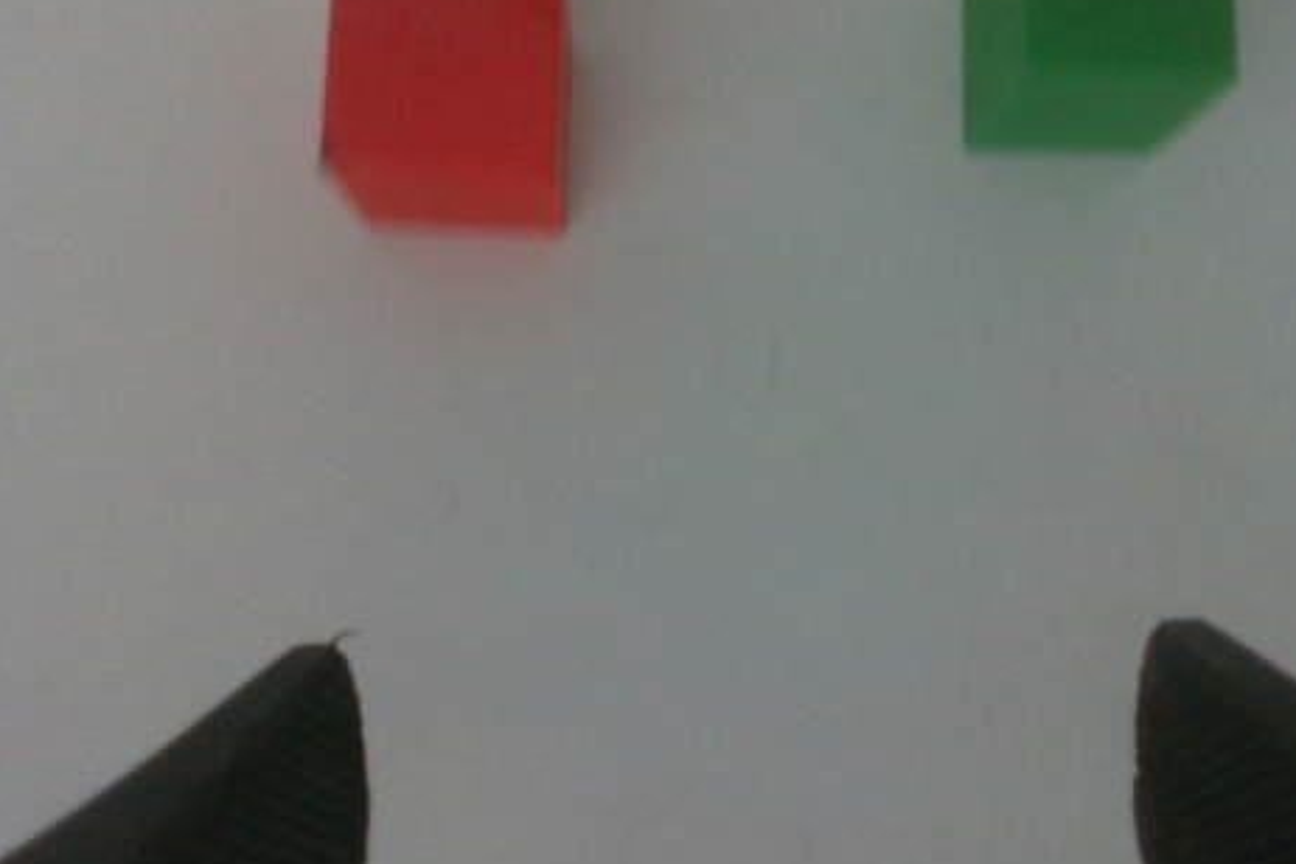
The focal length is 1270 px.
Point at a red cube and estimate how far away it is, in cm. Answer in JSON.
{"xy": [447, 40], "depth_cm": 26.8}
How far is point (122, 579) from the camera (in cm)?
30.0
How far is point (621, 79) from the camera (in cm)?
32.1
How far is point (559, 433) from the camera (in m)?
0.311
